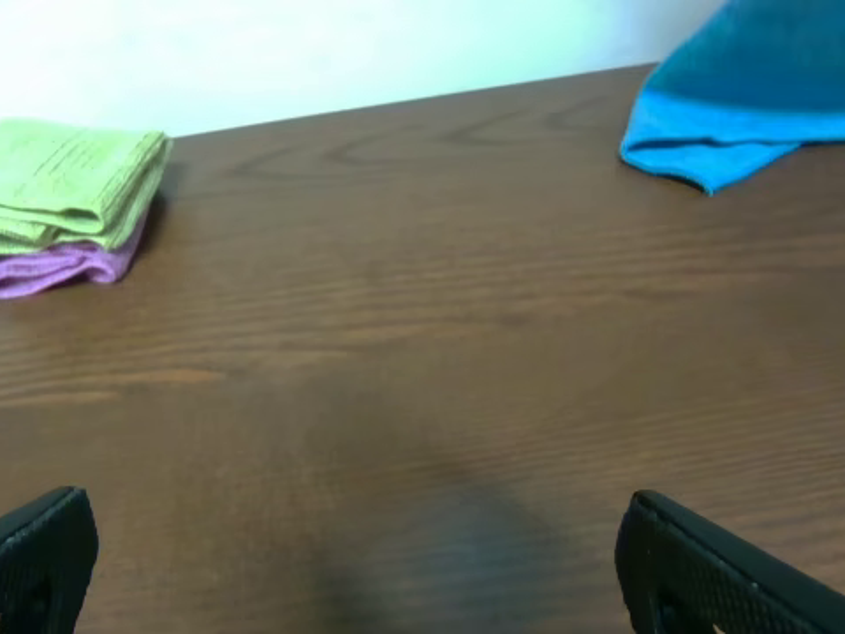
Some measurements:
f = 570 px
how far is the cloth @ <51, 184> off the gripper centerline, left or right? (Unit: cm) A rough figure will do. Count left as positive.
+21
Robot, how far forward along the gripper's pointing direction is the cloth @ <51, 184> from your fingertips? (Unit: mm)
322
